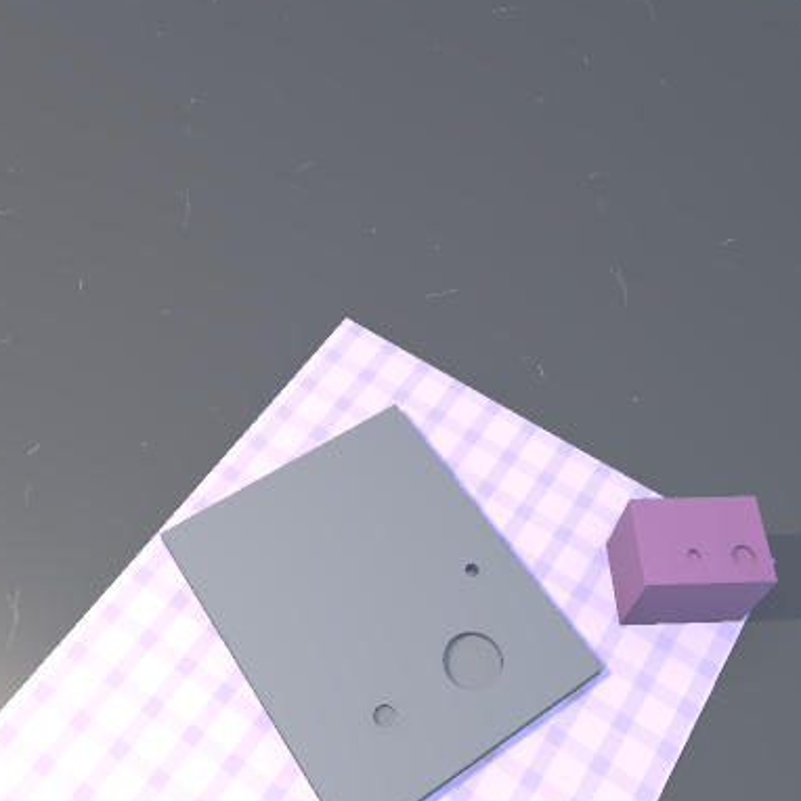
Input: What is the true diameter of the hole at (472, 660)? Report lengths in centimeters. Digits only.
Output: 3.1
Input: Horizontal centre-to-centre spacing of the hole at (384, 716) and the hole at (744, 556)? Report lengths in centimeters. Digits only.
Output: 19.3
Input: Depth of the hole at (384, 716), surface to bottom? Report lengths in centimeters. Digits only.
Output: 0.4
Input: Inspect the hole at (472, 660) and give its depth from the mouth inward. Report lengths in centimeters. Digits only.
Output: 0.6
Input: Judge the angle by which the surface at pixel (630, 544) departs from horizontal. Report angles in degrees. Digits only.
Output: 88
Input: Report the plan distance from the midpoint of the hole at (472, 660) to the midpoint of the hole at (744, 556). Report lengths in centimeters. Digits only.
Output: 14.0
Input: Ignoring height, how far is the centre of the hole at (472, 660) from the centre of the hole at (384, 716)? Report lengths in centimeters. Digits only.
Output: 5.4
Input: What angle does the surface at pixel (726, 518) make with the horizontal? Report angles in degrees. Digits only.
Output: 0
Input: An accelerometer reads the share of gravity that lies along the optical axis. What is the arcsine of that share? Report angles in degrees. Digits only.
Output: 58
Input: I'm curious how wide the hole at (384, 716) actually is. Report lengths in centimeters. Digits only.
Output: 1.2
